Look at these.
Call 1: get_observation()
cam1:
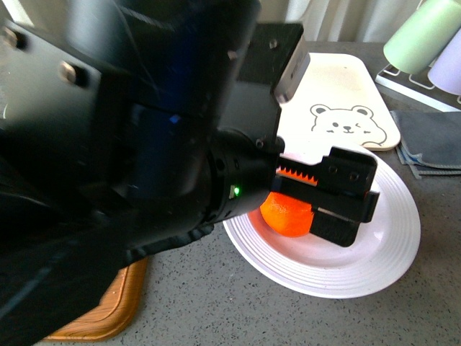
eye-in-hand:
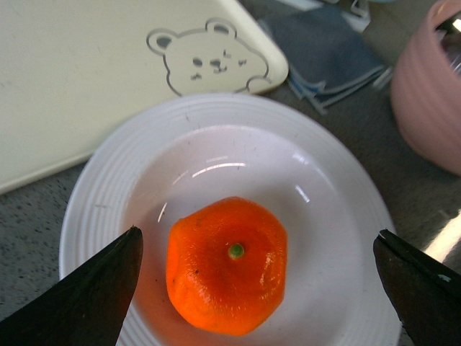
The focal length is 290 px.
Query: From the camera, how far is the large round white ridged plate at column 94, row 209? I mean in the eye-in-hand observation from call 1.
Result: 15.8 cm
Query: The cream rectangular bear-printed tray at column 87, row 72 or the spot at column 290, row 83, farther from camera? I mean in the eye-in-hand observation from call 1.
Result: The spot at column 290, row 83
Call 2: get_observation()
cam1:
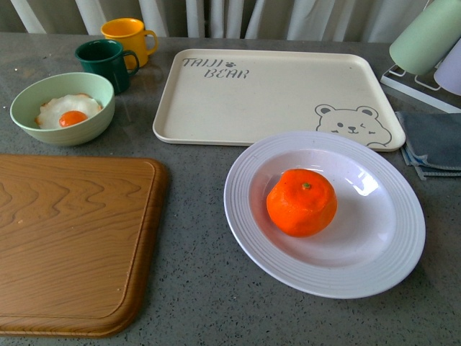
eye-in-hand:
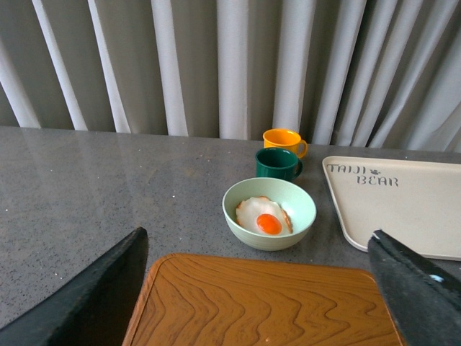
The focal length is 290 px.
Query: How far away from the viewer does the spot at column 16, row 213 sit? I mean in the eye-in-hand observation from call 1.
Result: 17.6 cm
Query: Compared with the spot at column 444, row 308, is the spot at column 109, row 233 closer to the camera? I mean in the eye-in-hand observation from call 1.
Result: No
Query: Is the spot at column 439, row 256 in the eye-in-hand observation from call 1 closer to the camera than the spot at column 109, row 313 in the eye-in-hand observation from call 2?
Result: No
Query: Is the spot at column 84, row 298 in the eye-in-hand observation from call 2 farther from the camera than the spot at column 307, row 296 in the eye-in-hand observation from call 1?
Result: No
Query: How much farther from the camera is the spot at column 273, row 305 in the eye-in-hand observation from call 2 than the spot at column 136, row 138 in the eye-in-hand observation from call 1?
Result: 13.0 cm
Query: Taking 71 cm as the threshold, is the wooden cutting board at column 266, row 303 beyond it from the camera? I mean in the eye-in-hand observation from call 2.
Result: No
